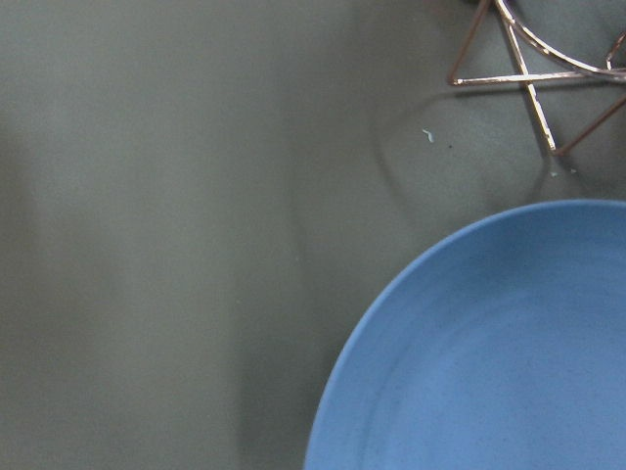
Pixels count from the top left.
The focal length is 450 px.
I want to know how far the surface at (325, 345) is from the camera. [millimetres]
185 millimetres
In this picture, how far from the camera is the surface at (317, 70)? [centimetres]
23.0 centimetres
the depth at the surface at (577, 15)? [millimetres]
251 millimetres
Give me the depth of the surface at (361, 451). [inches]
6.4 inches
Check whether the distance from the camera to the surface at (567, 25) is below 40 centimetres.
Yep
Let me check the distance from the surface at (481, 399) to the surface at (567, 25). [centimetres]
20.6 centimetres
